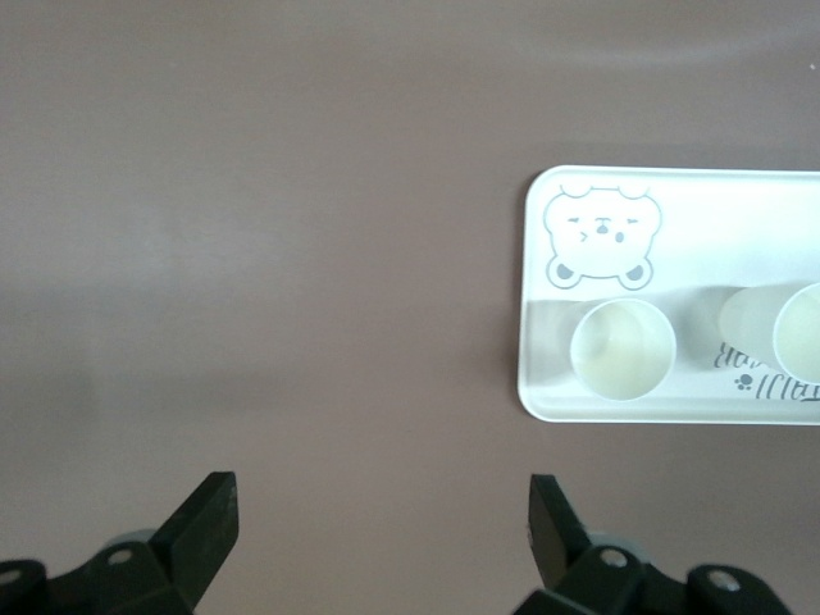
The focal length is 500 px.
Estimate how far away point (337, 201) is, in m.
0.426
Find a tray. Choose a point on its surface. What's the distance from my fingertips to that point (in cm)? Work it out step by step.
Where the fingertips would meet: pixel (382, 500), depth ≈ 16.4 cm
Tray: pixel (693, 236), depth ≈ 43.0 cm
Forward = object depth - fingertip depth = 43.0 - 16.4 = 26.6 cm
Right of the fingertips ≈ 25.4 cm
Down from the fingertips ≈ -12.9 cm
Distance = √(forward² + right² + down²) = √(26.6² + 25.4² + (-12.9)²) = 39.0 cm
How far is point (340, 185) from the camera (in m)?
0.425
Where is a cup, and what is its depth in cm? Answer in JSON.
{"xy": [770, 323], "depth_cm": 36.1}
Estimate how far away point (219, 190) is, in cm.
42.5
